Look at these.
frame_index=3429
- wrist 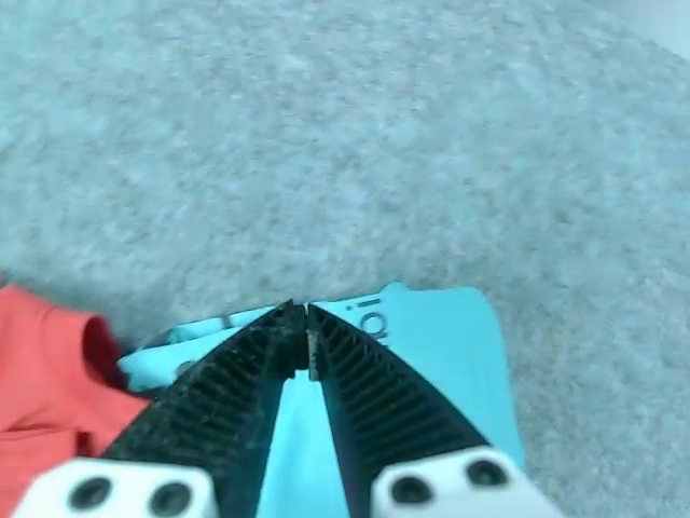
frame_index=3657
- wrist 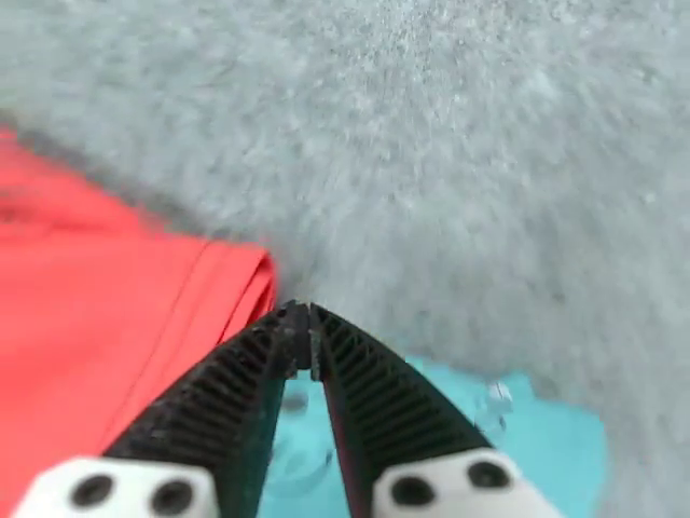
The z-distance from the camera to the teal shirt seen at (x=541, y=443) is 199 millimetres.
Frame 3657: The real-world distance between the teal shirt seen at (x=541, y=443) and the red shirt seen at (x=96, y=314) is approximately 175 millimetres.
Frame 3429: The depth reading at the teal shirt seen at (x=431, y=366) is 221 millimetres.
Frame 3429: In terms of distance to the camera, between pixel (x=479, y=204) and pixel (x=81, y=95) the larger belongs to pixel (x=479, y=204).
